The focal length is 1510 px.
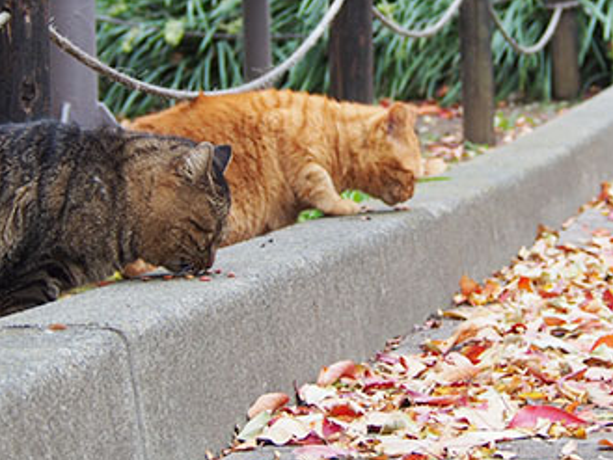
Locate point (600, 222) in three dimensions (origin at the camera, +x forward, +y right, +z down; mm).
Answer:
(8315, 1599, -39)

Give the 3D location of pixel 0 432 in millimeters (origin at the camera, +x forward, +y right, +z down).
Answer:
(2854, -582, 387)

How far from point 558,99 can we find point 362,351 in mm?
7541

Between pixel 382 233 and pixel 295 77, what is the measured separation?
266 inches

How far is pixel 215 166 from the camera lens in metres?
4.64

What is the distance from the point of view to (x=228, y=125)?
20.2 ft

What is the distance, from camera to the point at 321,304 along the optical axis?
471 centimetres

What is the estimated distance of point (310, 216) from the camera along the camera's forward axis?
6.22m

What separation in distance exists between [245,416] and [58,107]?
6.53 feet

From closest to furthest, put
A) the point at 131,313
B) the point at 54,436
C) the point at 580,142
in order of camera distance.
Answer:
1. the point at 54,436
2. the point at 131,313
3. the point at 580,142

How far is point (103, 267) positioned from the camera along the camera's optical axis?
4.55 m

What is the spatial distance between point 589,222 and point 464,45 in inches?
64.9

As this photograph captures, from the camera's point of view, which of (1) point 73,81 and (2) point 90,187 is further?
(1) point 73,81

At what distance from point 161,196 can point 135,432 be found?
129cm

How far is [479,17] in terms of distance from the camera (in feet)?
30.6

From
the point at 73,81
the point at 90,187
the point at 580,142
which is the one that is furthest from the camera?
the point at 580,142

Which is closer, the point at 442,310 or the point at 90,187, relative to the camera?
the point at 90,187

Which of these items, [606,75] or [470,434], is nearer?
[470,434]

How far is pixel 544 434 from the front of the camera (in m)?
4.13

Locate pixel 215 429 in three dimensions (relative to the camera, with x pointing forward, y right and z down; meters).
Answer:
(3.91, -0.24, 0.52)

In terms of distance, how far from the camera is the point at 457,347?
5.25 m

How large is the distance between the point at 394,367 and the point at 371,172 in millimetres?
1525

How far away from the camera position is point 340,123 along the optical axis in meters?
6.43
